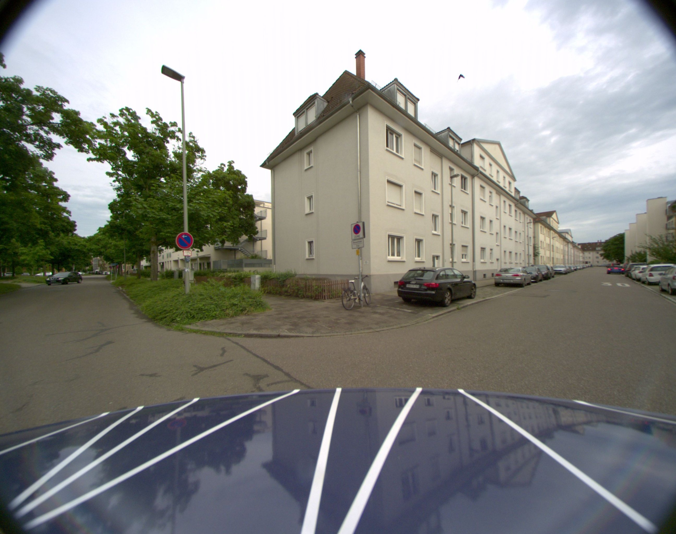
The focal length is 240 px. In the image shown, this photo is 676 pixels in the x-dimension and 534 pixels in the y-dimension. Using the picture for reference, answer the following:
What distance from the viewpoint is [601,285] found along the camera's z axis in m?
18.4

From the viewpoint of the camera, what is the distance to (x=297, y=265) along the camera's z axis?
675 inches

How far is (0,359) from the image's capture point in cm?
467

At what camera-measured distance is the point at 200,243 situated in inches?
452

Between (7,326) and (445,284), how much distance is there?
47.6 ft

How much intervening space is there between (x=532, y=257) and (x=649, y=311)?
40158mm

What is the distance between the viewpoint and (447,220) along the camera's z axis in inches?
716

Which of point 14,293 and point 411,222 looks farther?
point 14,293

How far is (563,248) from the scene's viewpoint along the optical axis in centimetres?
7641

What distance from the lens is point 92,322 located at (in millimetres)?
8002

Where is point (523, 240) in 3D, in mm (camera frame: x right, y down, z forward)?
(28101, -4456, 36235)

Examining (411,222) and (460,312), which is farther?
(411,222)

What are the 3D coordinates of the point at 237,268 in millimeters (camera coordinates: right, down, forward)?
(-11027, -152, 25754)

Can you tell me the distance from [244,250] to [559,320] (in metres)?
31.0

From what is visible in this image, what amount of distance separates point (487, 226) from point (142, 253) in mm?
40593

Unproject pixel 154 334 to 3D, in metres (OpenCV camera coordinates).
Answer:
(-5.02, 1.76, 6.43)

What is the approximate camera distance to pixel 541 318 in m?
7.48

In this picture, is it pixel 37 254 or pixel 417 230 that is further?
pixel 37 254

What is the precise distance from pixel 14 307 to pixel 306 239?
1504 centimetres

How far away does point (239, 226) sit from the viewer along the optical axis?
813 inches

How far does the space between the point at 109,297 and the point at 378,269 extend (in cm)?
1764

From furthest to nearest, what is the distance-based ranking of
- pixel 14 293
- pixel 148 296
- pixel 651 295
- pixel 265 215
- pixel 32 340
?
pixel 265 215, pixel 14 293, pixel 651 295, pixel 148 296, pixel 32 340

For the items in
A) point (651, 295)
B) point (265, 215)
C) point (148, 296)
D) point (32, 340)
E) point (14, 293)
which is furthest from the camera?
point (265, 215)
